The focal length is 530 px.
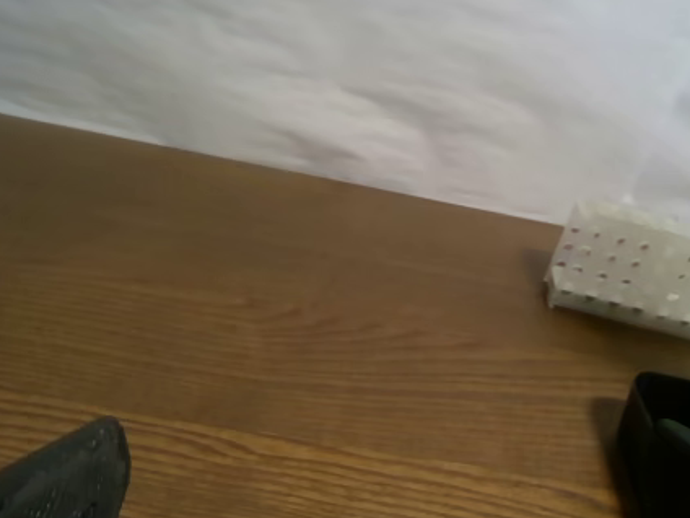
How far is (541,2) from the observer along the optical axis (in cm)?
51.6

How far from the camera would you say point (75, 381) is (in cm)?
32.2

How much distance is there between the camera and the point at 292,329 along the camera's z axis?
0.39 metres

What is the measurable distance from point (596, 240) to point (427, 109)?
24.3 cm

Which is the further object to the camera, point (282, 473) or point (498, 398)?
point (498, 398)

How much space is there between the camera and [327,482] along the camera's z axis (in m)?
0.29

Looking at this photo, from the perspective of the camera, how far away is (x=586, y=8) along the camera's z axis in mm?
514

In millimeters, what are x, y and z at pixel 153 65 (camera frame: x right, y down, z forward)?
(-210, -213, 596)

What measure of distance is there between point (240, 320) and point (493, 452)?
19.8cm

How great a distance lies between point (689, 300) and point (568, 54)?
277 millimetres

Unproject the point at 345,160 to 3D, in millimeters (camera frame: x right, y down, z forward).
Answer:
(2, -116, 625)

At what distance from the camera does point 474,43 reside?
542 millimetres

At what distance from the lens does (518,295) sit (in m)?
0.48

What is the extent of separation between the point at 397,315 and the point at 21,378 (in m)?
0.26

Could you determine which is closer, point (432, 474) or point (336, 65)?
point (432, 474)

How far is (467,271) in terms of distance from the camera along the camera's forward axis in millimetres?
503

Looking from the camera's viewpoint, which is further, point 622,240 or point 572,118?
point 572,118

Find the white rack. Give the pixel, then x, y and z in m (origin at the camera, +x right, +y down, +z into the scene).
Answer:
(653, 272), at (0.272, 0.012, 0.446)
